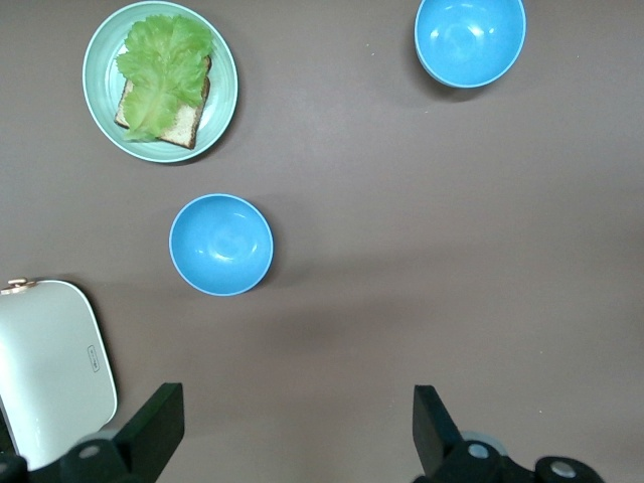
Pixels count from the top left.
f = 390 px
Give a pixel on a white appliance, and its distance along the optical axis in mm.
50,382, 460mm
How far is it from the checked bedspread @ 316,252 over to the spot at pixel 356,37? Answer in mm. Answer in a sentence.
This image doesn't seem to have a checked bedspread in it.
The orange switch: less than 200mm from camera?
I'd need a view that shows the orange switch, and this one doesn't.
